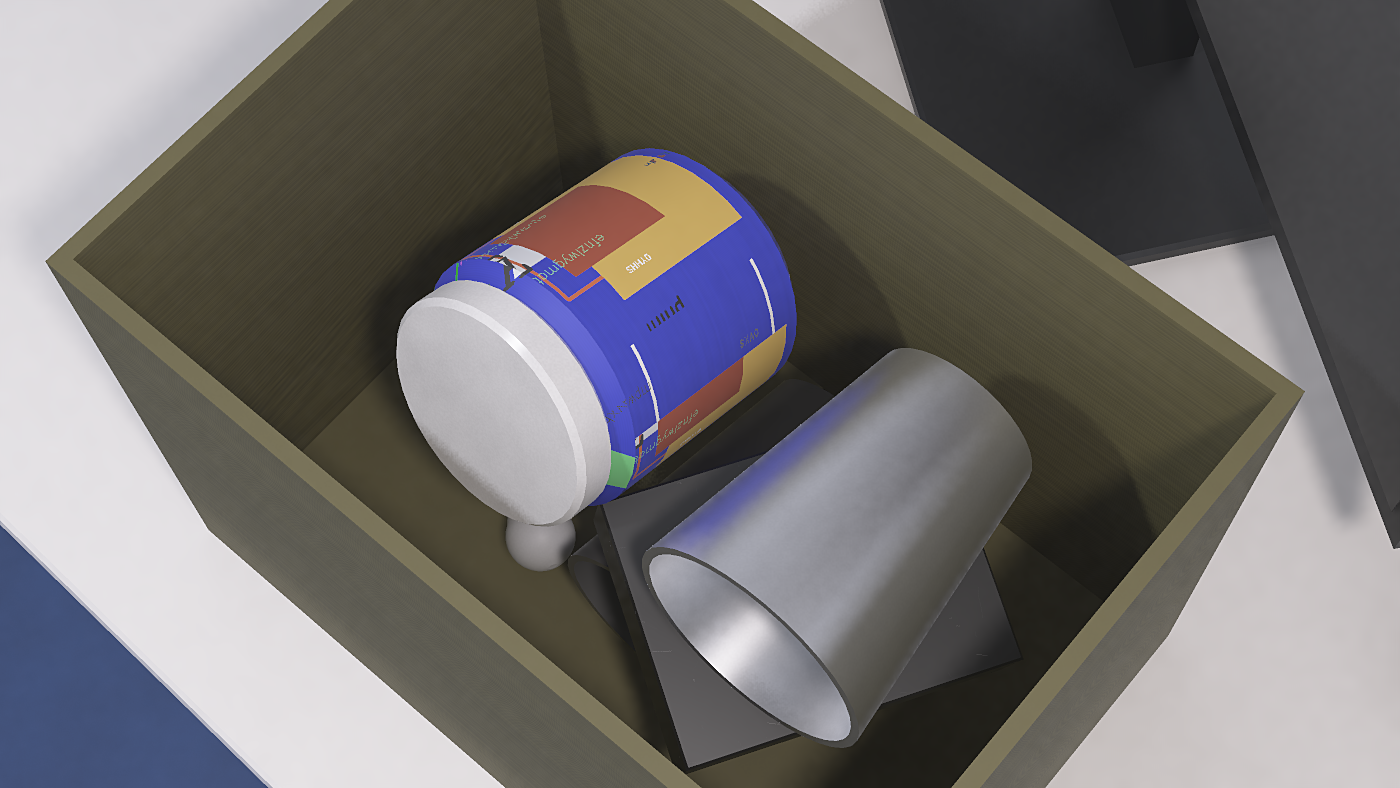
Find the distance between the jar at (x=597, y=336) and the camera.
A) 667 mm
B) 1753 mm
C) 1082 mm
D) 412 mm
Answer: A)
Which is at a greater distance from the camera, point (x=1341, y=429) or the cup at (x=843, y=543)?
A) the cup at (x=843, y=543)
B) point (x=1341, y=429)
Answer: B)
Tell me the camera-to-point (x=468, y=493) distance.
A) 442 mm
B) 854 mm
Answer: B)
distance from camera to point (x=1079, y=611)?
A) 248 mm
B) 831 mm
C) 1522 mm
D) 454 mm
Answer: B)
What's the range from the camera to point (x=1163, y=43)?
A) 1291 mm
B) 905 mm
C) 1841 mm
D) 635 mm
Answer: B)
